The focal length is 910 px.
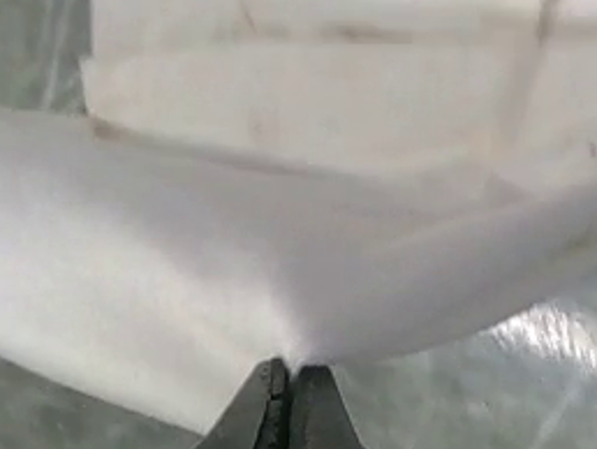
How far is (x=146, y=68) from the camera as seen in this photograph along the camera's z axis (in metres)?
0.376

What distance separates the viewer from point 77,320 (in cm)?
18.2

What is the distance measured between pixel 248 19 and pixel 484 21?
0.335 ft

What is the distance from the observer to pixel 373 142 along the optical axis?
0.306 metres

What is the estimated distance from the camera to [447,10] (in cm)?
30.1

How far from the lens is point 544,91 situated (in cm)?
27.4

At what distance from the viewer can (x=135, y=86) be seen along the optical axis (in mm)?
379

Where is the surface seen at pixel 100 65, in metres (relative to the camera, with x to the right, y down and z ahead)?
(-0.084, -0.067, 0.395)

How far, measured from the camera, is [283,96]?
0.330 m

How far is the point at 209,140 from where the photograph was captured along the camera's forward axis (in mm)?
353

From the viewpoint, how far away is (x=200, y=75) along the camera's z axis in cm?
35.8

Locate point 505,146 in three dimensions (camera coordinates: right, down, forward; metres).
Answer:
(0.064, -0.024, 0.279)

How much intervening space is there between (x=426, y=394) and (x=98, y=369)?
0.166m

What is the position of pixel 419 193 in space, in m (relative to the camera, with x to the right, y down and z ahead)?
(0.039, -0.010, 0.293)

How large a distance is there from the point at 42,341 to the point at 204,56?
0.633ft

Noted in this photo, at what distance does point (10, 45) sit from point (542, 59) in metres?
0.284

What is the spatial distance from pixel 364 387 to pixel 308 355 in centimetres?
20.2

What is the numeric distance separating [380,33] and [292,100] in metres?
0.039
